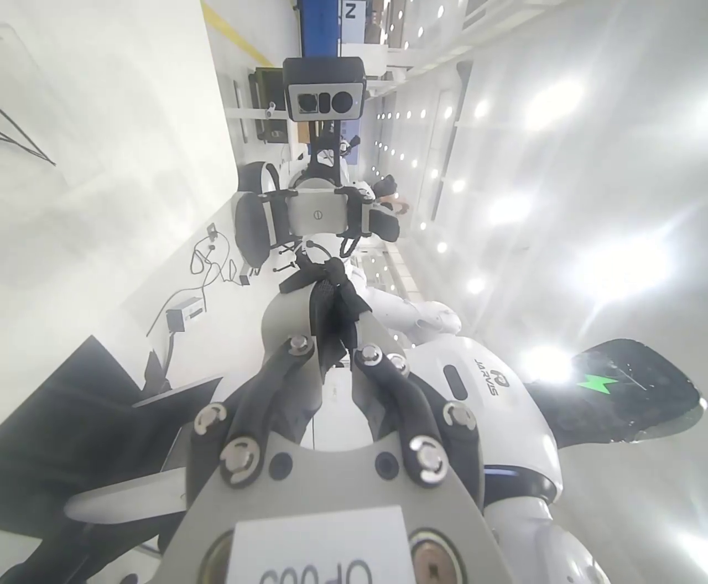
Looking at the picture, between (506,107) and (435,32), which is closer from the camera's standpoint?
(506,107)

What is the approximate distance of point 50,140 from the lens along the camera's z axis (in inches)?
8.81

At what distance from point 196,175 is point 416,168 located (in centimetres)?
707.8

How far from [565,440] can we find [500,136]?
17.982 ft

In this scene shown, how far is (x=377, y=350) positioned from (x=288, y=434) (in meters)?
0.040

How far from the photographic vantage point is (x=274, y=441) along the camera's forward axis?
6.6 cm

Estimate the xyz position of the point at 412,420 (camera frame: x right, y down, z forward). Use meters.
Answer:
(0.020, 0.035, 0.067)

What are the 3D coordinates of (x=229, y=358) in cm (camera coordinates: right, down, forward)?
(-97.1, 60.0, 216.0)

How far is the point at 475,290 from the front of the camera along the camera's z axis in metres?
5.097

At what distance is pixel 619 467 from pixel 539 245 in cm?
301.1

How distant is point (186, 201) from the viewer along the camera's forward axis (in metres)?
0.435

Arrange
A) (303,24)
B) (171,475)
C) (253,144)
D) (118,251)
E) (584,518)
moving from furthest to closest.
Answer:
(303,24) > (584,518) > (253,144) > (171,475) > (118,251)

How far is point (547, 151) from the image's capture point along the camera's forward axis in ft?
12.177

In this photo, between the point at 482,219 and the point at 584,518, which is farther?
the point at 482,219

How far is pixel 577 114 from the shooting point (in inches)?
133.45

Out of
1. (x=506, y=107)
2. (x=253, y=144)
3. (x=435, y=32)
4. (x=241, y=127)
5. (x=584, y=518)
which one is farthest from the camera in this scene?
(x=435, y=32)

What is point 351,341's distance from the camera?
0.106 m

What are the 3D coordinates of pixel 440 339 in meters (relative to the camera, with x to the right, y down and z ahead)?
(0.226, 0.113, 0.559)

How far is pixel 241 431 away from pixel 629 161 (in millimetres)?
4819

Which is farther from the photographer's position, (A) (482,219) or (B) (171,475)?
(A) (482,219)

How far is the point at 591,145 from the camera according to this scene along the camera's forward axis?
3280 mm

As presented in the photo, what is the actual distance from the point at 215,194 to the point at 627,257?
4.508 metres

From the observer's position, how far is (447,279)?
5803 mm
